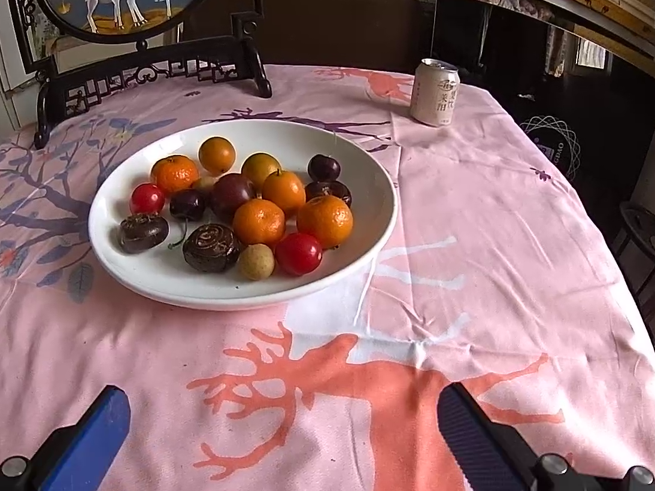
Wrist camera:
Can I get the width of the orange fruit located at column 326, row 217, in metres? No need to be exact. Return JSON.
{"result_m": 0.04}
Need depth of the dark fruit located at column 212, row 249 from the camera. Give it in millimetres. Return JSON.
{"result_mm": 251}
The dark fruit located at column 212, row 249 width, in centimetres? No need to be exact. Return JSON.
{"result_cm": 4}
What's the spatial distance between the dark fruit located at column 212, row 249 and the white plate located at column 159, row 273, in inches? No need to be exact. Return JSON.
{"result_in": 2}
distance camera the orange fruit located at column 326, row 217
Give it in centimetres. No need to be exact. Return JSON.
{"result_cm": 26}
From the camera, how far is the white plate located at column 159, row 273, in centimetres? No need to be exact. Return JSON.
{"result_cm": 26}
